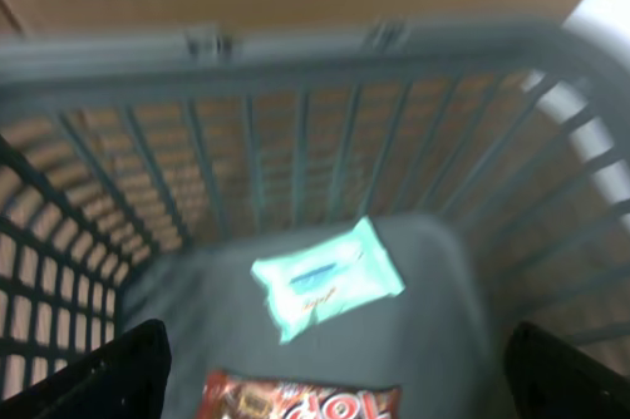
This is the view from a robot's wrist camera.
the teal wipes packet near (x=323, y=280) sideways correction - left 1.2 centimeters
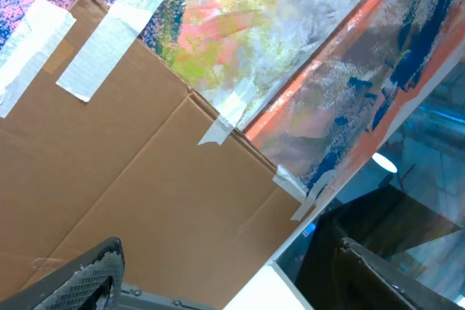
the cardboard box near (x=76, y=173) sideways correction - left 24.9 centimeters
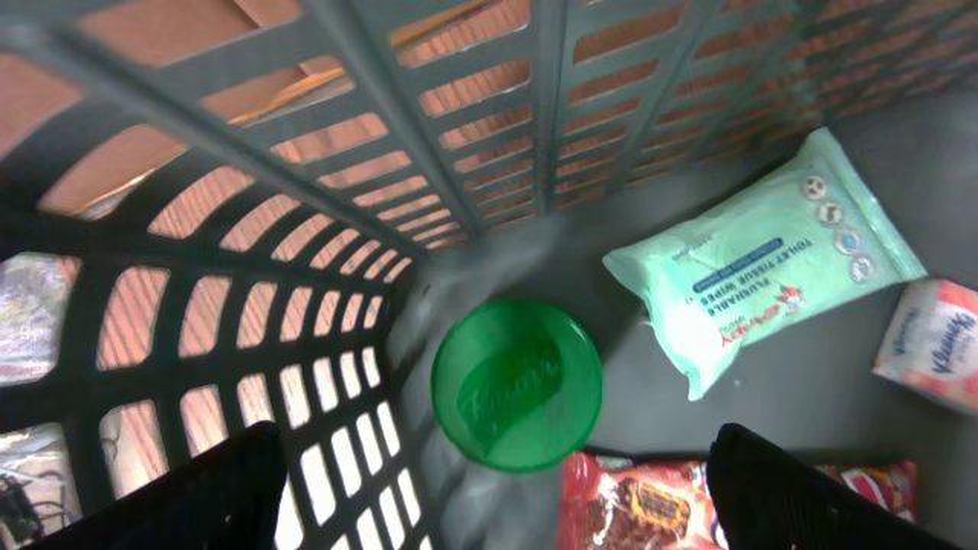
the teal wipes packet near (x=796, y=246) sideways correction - right 14.6 centimeters
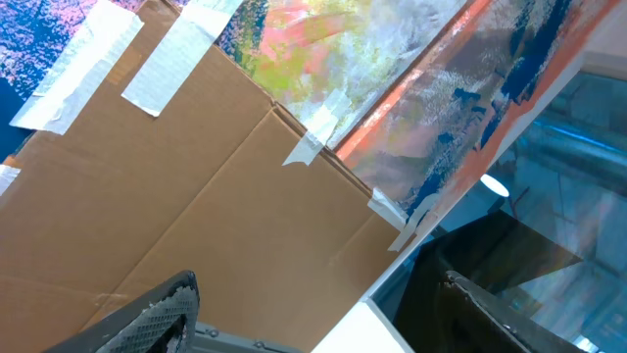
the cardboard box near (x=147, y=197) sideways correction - left 24.6 centimeters
